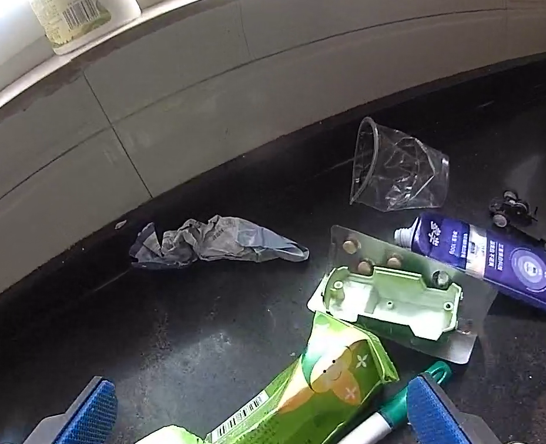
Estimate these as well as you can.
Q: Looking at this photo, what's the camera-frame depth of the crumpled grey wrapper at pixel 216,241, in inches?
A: 10.4 inches.
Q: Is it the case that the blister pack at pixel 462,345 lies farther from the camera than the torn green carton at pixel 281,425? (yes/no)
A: Yes.
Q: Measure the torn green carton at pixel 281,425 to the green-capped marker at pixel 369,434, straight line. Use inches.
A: 2.0 inches.
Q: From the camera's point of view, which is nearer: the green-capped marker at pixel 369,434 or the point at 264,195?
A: The green-capped marker at pixel 369,434.
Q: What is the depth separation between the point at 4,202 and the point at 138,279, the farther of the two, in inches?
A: 2.5 inches.
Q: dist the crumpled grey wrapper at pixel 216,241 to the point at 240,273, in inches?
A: 1.1 inches.
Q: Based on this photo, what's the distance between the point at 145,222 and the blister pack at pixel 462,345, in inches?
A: 9.5 inches.
